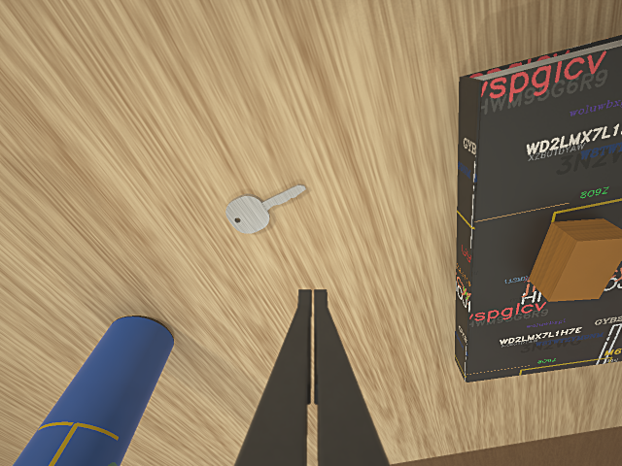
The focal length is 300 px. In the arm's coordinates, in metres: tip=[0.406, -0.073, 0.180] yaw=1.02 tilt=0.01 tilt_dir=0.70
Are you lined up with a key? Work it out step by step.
Key: at (257, 209)
Where the gripper would land: (311, 200)
Gap right in the image: about -0.035 m
Gap up in the image: about -0.004 m
Image right, in the arm's axes = (cos(yaw), sin(yaw)) = (cos(1.02), sin(1.02)) = (0.523, 0.852)
Image up, in the arm's axes = (-sin(yaw), cos(yaw)) = (-0.852, 0.523)
Move = gap right * image right + gap up * image up = -0.035 * (0.523, 0.852) + (-0.004) * (-0.852, 0.523) = (-0.015, -0.032) m
New position = tip + move = (0.406, -0.073) + (-0.015, -0.032) = (0.391, -0.105) m
Length of the move = sqrt((-0.015)^2 + (-0.032)^2) = 0.035 m
Lined up (within 0.02 m)? 0.035 >= 0.02, so no
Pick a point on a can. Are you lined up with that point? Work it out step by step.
Can: at (103, 398)
Where the gripper would land: (311, 200)
Gap right in the image: about -0.133 m
Gap up in the image: about -0.105 m
Image right, in the arm's axes = (cos(yaw), sin(yaw)) = (cos(1.02), sin(1.02)) = (0.523, 0.852)
Image up, in the arm's axes = (-sin(yaw), cos(yaw)) = (-0.852, 0.523)
Move = gap right * image right + gap up * image up = -0.133 * (0.523, 0.852) + (-0.105) * (-0.852, 0.523) = (0.020, -0.168) m
New position = tip + move = (0.406, -0.073) + (0.020, -0.168) = (0.426, -0.241) m
Length of the move = sqrt(0.020^2 + (-0.168)^2) = 0.169 m
Lined up (within 0.02 m)? 0.169 >= 0.02, so no
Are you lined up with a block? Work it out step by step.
Block: at (577, 259)
Where the gripper would land: (311, 200)
Gap right in the image: about 0.147 m
Gap up in the image: about -0.016 m
Image right, in the arm's axes = (cos(yaw), sin(yaw)) = (cos(1.02), sin(1.02)) = (0.523, 0.852)
Image up, in the arm's axes = (-sin(yaw), cos(yaw)) = (-0.852, 0.523)
Move = gap right * image right + gap up * image up = 0.147 * (0.523, 0.852) + (-0.016) * (-0.852, 0.523) = (0.091, 0.117) m
New position = tip + move = (0.406, -0.073) + (0.091, 0.117) = (0.497, 0.044) m
Length of the move = sqrt(0.091^2 + 0.117^2) = 0.148 m
Lined up (within 0.02 m)? 0.148 >= 0.02, so no
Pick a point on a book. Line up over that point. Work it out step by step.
Book: at (513, 198)
Where the gripper would land: (311, 200)
Gap right in the image: about 0.113 m
Gap up in the image: about 0.012 m
Image right, in the arm's axes = (cos(yaw), sin(yaw)) = (cos(1.02), sin(1.02)) = (0.523, 0.852)
Image up, in the arm's axes = (-sin(yaw), cos(yaw)) = (-0.852, 0.523)
Move = gap right * image right + gap up * image up = 0.113 * (0.523, 0.852) + 0.012 * (-0.852, 0.523) = (0.049, 0.103) m
New position = tip + move = (0.406, -0.073) + (0.049, 0.103) = (0.455, 0.030) m
Length of the move = sqrt(0.049^2 + 0.103^2) = 0.114 m
Lined up already (within 0.02 m)? 0.114 >= 0.02, so no
